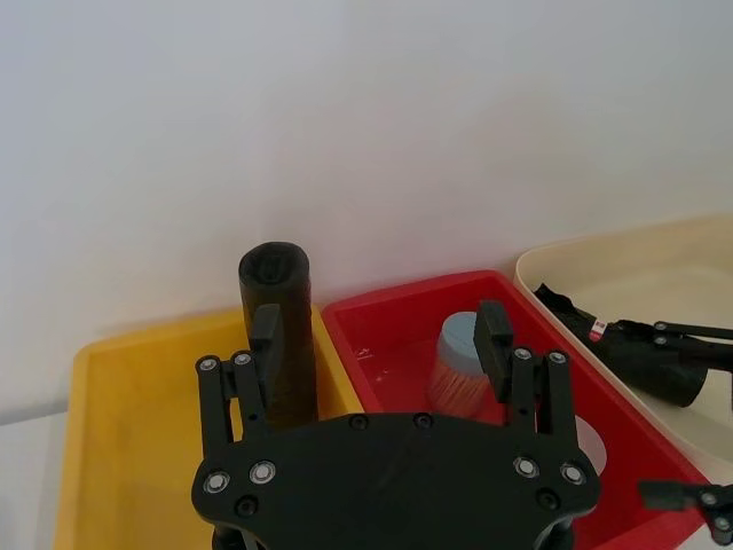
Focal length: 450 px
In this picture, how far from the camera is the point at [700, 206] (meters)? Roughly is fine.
around 0.57 m
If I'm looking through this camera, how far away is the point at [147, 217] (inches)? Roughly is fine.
around 12 in
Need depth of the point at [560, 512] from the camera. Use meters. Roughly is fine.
around 0.09 m
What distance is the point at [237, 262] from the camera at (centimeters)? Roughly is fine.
around 36 cm
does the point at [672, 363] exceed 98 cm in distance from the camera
no
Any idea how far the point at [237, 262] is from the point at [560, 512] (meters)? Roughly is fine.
around 0.31 m
